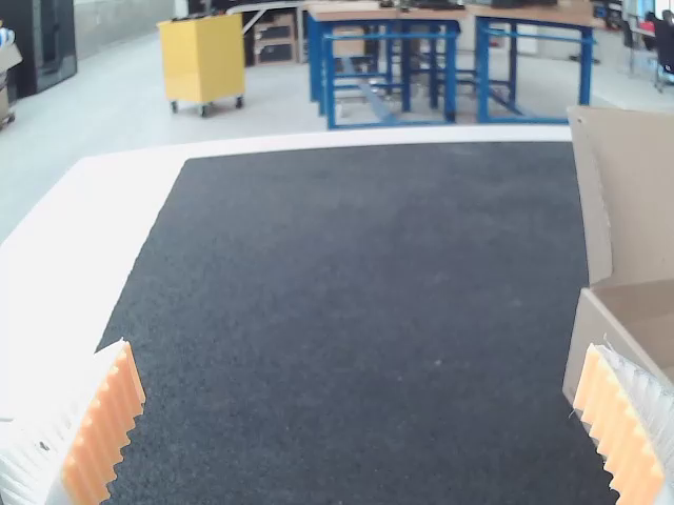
In camera coordinates, the box located at <621, 274> has a depth of 36 centimeters.
In this image, the depth of pixel <513, 417> is roughly 38 centimeters.
The depth of pixel <244, 196> is 77 centimeters.
From where the picture was taken, pixel <261, 53> is about 712 centimeters away.
A straight line from pixel <261, 53> to the box located at <621, 274> would be 746 centimeters long.
The distance of pixel <513, 417> from pixel <68, 75> is about 848 centimeters.
Pixel <565, 58> sits 681 centimeters from the camera.
Pixel <136, 38> lies at a distance from pixel <179, 38> of about 445 centimeters.
